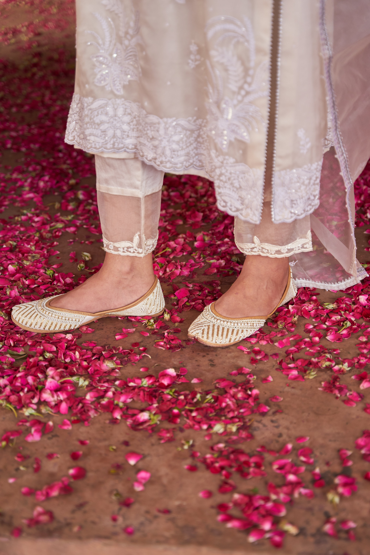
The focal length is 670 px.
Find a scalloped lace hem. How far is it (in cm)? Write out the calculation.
Pixel: (276, 248)
Edges: (239, 249), (312, 246)
Size in the image = √((312 − 239)² + (249 − 246)²) = 73 px
Actual size ≈ 10.5 cm
Distance = focal length × actual size / size in the image = 670 × 10.5 / 73 = 96.4 cm
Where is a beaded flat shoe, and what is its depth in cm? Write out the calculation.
Pixel: (77, 318)
Edges: (13, 321), (163, 303)
Size in the image = √((163 − 13)² + (321 − 303)²) = 151 px
Actual size ≈ 24.1 cm
Distance = focal length × actual size / size in the image = 670 × 24.1 / 151 = 106.9 cm
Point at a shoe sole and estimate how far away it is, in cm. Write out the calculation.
Pixel: (73, 328)
Edges: (13, 323), (163, 312)
Size in the image = √((163 − 13)² + (323 − 312)²) = 150 px
Actual size ≈ 23.7 cm
Distance = focal length × actual size / size in the image = 670 × 23.7 / 150 = 105.9 cm
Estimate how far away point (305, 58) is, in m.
0.825
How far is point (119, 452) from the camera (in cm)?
86.0
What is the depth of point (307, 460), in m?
0.833
